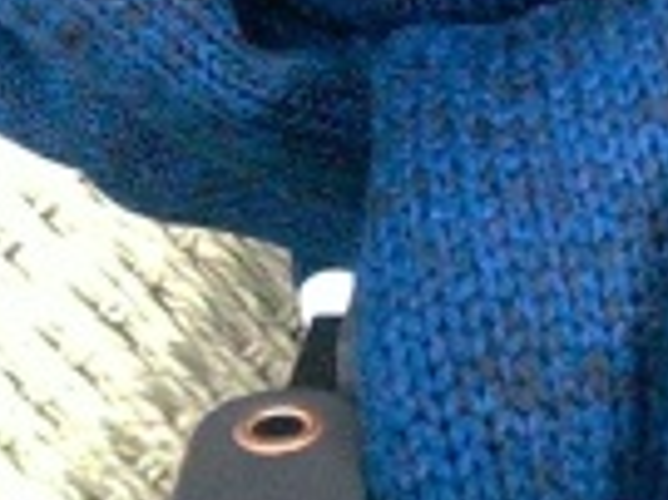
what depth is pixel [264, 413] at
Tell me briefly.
The camera is 78 millimetres from pixel [264, 413].
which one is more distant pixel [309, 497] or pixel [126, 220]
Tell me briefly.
Pixel [126, 220] is further away.
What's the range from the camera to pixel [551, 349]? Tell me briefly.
Looks like 69 millimetres.
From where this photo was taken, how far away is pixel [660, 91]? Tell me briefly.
Looks like 72 millimetres.
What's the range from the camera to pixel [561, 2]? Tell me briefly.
It's roughly 76 millimetres from the lens.
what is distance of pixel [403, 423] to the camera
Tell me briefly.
About 71 millimetres from the camera.
